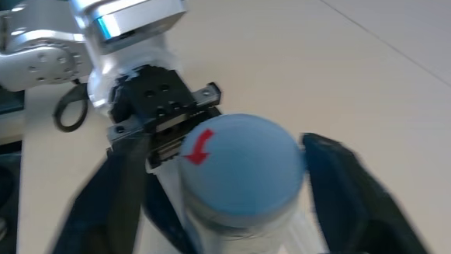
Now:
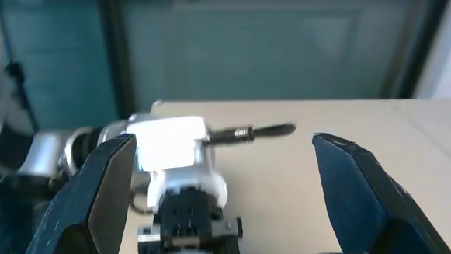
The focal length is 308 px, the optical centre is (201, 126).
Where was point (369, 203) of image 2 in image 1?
on the gripper
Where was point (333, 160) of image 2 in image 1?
on the gripper
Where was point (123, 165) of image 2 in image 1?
on the gripper
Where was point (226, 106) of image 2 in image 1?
hidden
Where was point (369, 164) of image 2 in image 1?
on the gripper
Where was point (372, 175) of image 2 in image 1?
on the gripper
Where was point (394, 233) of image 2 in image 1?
on the gripper
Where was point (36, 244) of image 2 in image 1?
on the gripper
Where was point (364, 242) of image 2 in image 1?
on the gripper
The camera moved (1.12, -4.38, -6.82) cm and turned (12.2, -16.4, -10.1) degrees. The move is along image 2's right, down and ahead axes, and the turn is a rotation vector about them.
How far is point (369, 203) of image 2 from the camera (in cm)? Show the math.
Same point in image 1: it moves with the camera, so can't triangulate
Depth by eye: about 8.4 cm
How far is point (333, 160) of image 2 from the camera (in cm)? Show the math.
Same point in image 1: it moves with the camera, so can't triangulate
Depth by eye: about 10.8 cm
